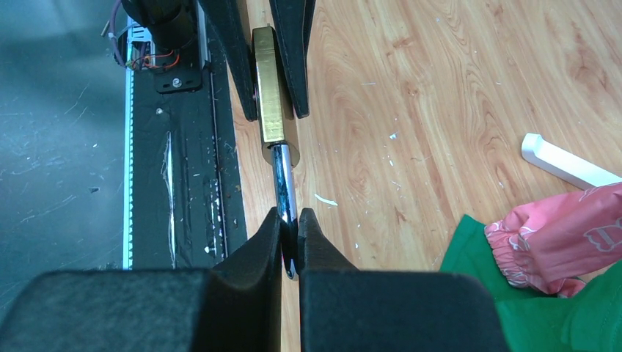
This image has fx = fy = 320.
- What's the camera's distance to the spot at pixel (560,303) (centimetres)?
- 27.7 cm
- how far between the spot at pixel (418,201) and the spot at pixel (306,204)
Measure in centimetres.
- 15.0 cm
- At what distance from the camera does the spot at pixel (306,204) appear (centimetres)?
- 42.3 cm
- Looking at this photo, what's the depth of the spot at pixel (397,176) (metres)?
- 0.434 m
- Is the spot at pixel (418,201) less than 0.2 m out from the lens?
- nope
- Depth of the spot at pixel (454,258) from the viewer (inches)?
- 15.6 in
